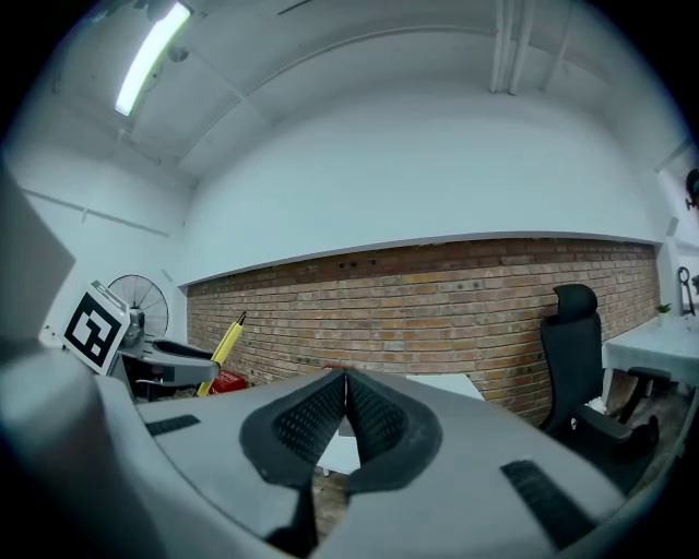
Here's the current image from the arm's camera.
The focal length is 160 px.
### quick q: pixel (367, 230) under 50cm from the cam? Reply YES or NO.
NO

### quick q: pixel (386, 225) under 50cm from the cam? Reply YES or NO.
NO

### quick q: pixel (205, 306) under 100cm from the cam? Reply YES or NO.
NO

